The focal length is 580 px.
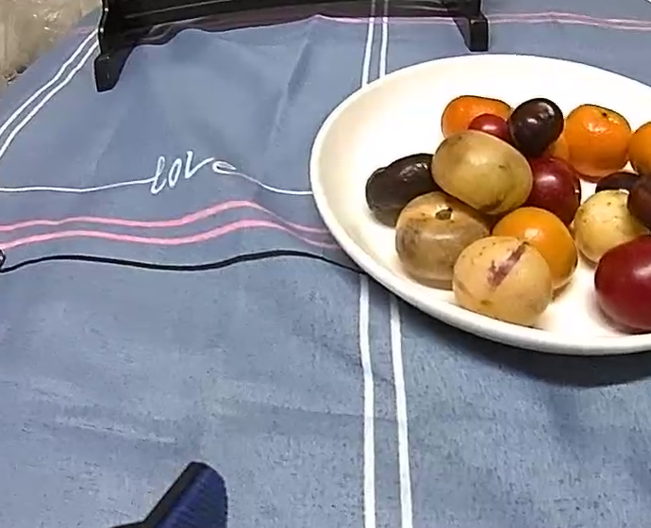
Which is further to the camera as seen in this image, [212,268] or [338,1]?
[338,1]

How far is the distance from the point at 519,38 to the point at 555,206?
287mm

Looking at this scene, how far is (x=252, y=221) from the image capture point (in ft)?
0.965

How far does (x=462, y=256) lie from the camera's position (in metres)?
0.225

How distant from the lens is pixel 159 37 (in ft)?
1.797

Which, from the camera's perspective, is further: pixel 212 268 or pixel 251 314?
pixel 212 268

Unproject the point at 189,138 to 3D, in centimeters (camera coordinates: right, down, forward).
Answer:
(-9.4, -8.4, 38.0)

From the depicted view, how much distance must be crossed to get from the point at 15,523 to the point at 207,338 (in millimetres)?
124

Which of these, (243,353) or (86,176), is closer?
(243,353)

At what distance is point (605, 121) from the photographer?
0.960 feet

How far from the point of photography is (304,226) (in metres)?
0.309

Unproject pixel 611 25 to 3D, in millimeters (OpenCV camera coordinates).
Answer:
(263, -238, 478)

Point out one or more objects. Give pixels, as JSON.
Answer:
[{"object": "thin black cable", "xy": [128, 263]}, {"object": "white oval plate", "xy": [364, 156]}]

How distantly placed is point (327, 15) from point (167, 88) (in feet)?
0.598

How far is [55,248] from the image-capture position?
12.60 inches

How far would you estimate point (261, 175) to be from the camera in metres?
0.347

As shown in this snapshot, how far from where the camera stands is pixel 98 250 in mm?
313

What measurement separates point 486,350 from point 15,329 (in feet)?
0.789
